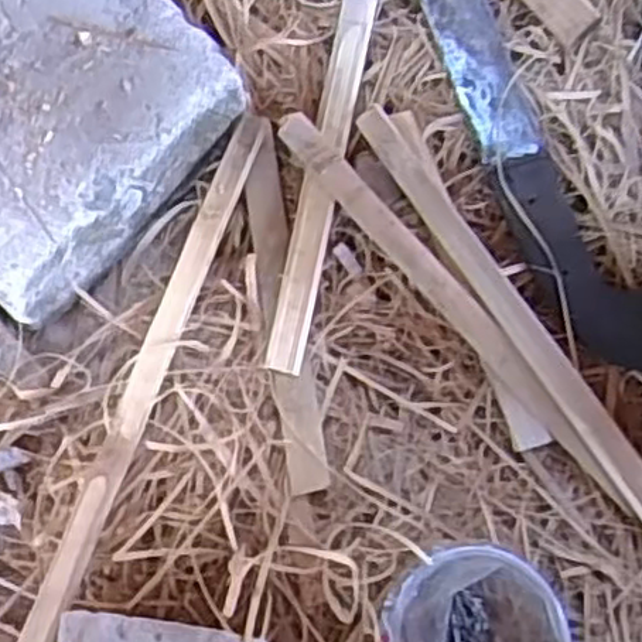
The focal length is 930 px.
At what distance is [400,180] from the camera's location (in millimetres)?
561

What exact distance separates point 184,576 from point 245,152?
25.9cm

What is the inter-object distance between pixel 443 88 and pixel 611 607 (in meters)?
0.319

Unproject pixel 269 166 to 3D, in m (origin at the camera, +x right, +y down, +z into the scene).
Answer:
(-0.033, -0.098, 0.585)

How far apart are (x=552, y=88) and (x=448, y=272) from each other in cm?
14.0

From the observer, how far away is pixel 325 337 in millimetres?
568

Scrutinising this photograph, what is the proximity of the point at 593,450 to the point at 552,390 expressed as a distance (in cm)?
3.8

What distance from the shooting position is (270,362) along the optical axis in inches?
21.49

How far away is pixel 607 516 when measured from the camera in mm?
528

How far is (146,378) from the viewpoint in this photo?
1.759 ft

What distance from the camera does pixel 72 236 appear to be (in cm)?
51.7

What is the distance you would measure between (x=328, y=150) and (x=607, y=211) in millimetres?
169

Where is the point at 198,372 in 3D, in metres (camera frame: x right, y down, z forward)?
(-0.073, 0.031, 0.553)

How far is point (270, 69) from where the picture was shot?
60.6 centimetres

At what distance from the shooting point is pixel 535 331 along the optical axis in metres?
0.528

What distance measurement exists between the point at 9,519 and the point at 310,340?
20.3cm

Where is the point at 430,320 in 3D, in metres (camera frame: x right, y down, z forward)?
(0.067, -0.001, 0.568)

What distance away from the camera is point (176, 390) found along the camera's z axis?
54.5 centimetres
